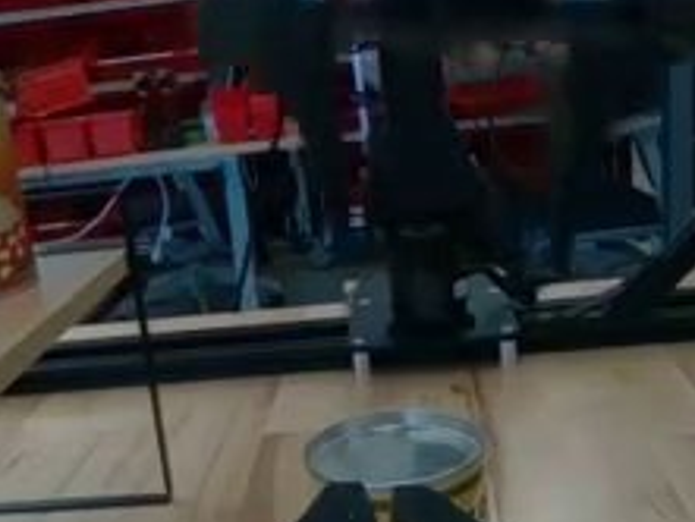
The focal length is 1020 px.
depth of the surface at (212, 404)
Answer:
Around 0.724 metres.
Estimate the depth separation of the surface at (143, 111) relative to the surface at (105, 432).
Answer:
by 2.518 metres
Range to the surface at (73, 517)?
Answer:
About 0.563 metres from the camera.
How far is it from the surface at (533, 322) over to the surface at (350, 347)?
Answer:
Approximately 0.138 metres.
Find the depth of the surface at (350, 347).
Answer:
It's about 0.766 metres away.
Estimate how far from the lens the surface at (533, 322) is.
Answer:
0.770 metres.
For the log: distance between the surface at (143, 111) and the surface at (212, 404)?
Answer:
I get 2.600 metres.
